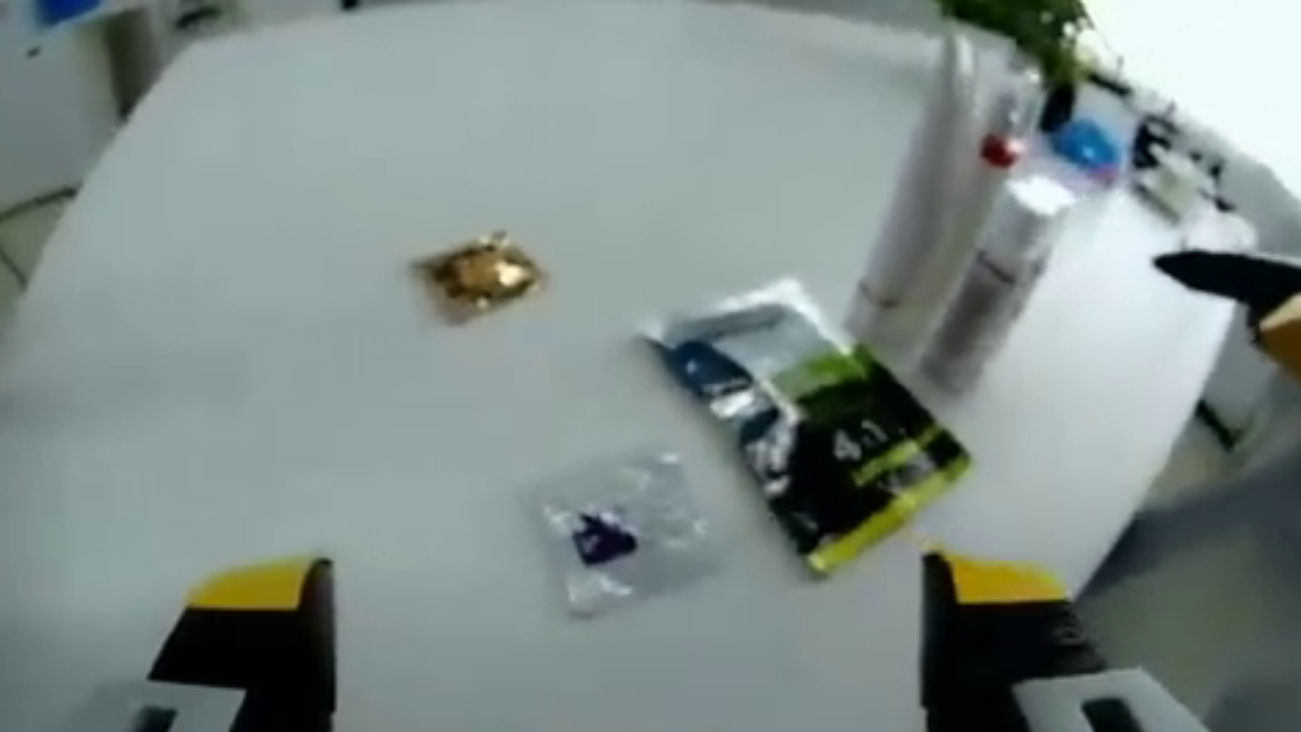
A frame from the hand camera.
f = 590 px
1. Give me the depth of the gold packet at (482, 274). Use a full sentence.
The camera is separated from the gold packet at (482, 274) by 33 centimetres.
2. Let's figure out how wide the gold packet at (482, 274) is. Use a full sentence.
The gold packet at (482, 274) is roughly 6 centimetres across.
